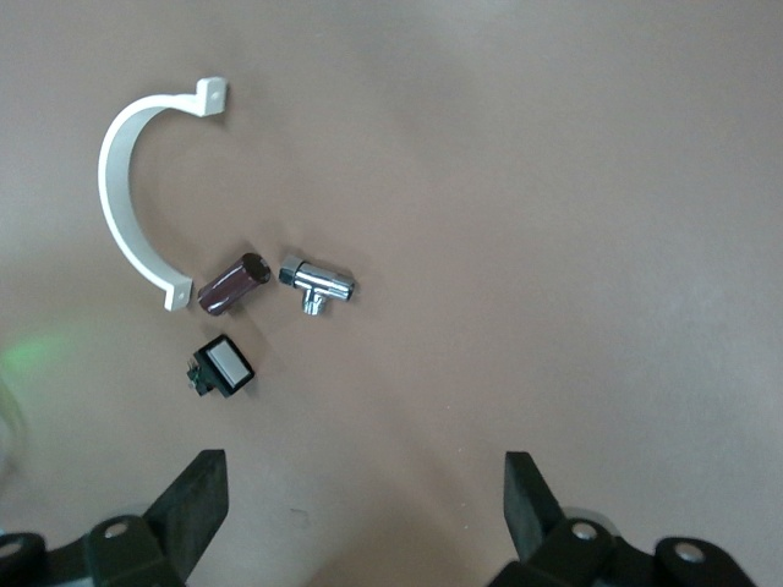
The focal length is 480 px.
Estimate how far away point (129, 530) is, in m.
0.11
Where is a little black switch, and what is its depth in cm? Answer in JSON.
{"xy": [220, 368], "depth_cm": 41.8}
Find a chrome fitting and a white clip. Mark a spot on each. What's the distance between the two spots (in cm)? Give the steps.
Chrome fitting: at (316, 285), depth ≈ 37.2 cm
White clip: at (116, 184), depth ≈ 40.3 cm
Difference across the image ≈ 19.8 cm
Depth difference = 40.3 − 37.2 = 3.1 cm
Total distance = √(difference across the image² + depth difference²) = √(19.8² + 3.1²) = 20.0 cm
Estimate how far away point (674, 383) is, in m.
0.34
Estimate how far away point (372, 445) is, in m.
0.43
